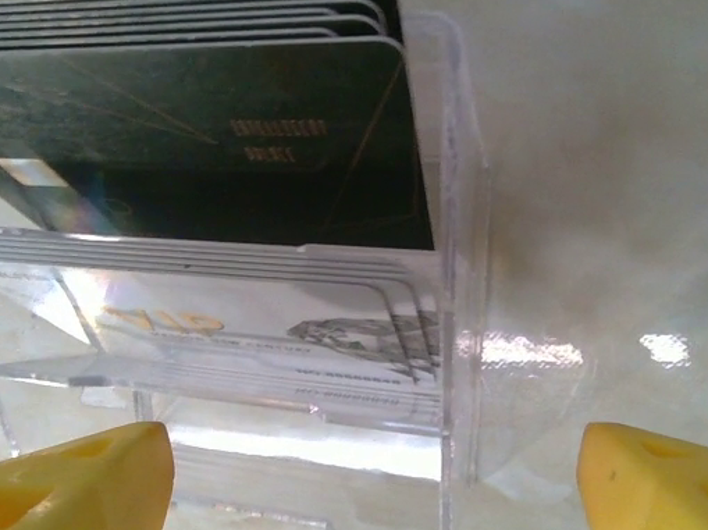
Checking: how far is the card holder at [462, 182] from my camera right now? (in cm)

13 cm.

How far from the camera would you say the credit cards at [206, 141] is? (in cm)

9 cm.

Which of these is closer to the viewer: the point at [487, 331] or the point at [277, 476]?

The point at [487, 331].

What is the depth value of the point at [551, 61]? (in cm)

12 cm.

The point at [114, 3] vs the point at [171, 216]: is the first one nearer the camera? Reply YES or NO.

YES.

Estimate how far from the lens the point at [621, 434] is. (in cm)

8 cm.

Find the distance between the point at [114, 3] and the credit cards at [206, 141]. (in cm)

2 cm.

